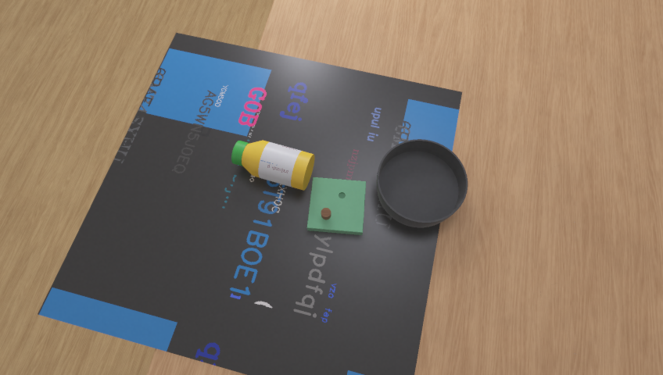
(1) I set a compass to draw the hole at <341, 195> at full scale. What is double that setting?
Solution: 0.3 inches
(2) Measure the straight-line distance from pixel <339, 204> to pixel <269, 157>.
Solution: 4.0 inches
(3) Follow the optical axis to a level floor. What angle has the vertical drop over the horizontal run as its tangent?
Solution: 69 deg
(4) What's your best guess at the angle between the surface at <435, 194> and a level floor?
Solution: 0 deg
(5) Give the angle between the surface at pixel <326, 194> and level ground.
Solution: 0 deg
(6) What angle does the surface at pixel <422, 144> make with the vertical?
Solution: 4 deg
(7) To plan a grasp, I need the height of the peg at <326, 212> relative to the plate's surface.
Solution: 0.4 inches
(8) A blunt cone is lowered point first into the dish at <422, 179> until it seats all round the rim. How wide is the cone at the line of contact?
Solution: 4.1 inches
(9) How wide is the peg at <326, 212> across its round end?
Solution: 0.5 inches
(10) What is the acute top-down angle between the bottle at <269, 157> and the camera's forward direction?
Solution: 72 deg
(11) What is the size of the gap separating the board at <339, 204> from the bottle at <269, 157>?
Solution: 0.2 inches
